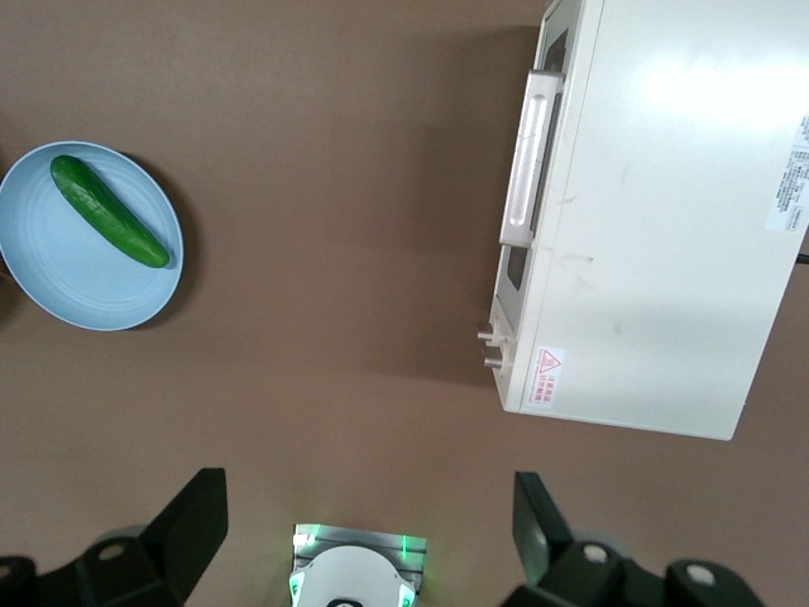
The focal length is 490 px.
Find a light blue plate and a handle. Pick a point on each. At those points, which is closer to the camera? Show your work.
Light blue plate: at (60, 259), depth ≈ 60.4 cm
Handle: at (544, 85), depth ≈ 36.5 cm
Compare the depths: 36.5 < 60.4
Answer: handle
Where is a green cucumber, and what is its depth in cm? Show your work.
Location: (89, 195)
Edges: (93, 227), (121, 201)
Span in the image = √((121 - 93)² + (227 - 201)²) = 38 px
True span ≈ 4.2 cm
Distance from the camera = focal length × true span / span in the image = 490 × 4.2 / 38 = 54.2 cm
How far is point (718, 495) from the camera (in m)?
0.68
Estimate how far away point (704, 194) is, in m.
0.36
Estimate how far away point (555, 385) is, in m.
0.41
